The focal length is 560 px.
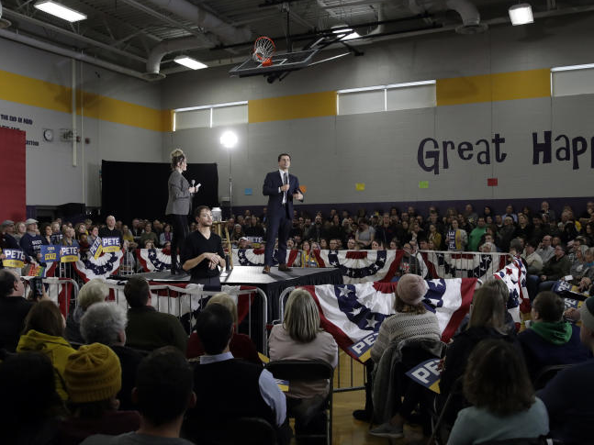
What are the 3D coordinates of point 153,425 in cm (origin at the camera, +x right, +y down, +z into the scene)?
(-40, 56, 155)

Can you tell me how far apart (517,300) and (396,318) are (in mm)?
3684

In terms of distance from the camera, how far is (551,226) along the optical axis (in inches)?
477

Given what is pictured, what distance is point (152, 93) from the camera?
1884cm

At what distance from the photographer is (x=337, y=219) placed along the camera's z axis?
49.1ft

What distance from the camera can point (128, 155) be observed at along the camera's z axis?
17.8 m

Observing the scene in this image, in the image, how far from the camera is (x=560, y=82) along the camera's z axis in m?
13.9

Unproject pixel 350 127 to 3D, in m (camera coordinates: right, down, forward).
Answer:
(1.52, -2.72, 16.09)

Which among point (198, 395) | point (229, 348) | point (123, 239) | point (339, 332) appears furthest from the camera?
point (123, 239)

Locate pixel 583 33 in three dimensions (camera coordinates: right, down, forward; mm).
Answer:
(6836, -4513, 13553)

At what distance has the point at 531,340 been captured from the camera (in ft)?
10.0

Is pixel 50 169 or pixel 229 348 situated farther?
pixel 50 169

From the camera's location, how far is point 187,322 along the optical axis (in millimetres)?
6071

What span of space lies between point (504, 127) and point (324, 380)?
12.4 m

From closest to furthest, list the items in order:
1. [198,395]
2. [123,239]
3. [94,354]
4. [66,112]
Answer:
[94,354]
[198,395]
[123,239]
[66,112]

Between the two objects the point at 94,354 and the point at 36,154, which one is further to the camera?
the point at 36,154

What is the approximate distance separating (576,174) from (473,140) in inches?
101

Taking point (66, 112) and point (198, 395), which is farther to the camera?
point (66, 112)

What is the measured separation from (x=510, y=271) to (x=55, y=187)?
12609 mm

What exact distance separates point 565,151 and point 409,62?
4649 mm

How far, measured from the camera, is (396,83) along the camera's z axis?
15589 millimetres

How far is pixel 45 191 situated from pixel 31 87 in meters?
2.75

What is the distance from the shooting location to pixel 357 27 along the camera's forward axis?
13649 mm
